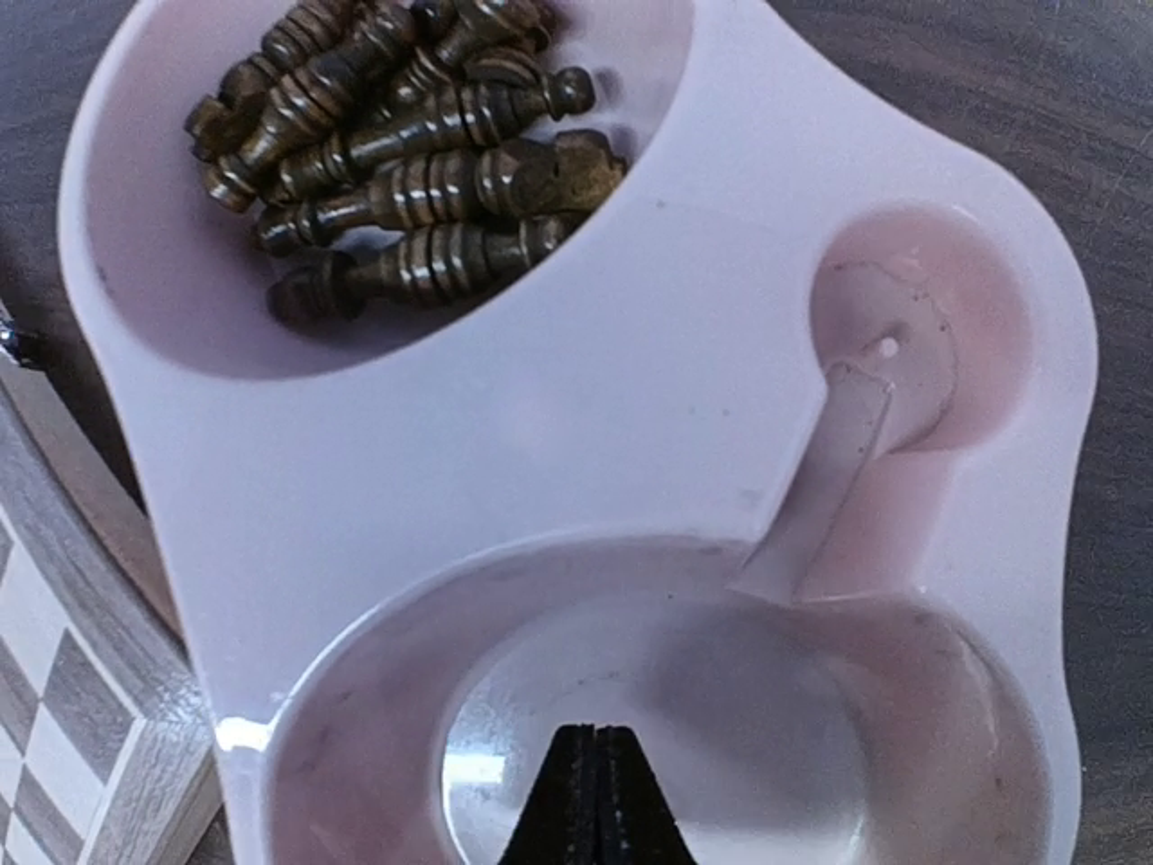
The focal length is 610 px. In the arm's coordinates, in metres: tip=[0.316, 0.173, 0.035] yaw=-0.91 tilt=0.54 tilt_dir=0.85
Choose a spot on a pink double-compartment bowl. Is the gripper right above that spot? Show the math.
Pink double-compartment bowl: pixel (723, 491)
Going straight down, the gripper lands at: (604, 723)
Gap right in the picture ≈ 0.019 m
Gap up in the picture ≈ 0.044 m
Picture right, in the arm's axes = (cos(yaw), sin(yaw)) = (cos(-0.91), sin(-0.91)) = (0.614, -0.790)
Picture up, in the arm's axes = (-sin(yaw), cos(yaw)) = (0.790, 0.614)
Move = gap right * picture right + gap up * picture up = 0.019 * (0.614, -0.790) + 0.044 * (0.790, 0.614) = (0.046, 0.012) m
New position = tip + move = (0.316, 0.173) + (0.046, 0.012) = (0.362, 0.185) m
Length of the move = sqrt(0.046^2 + 0.012^2) = 0.048 m
Lined up (within 0.02 m)? 0.048 >= 0.02, so no
